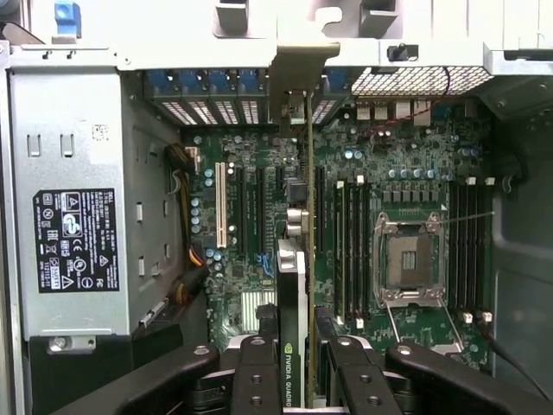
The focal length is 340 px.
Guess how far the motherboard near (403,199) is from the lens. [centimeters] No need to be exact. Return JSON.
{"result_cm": 36}
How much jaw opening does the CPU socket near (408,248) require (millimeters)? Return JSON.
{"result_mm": 78}
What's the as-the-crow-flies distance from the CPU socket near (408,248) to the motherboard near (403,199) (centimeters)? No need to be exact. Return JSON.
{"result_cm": 5}
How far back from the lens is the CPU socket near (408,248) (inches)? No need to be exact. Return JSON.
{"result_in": 14}
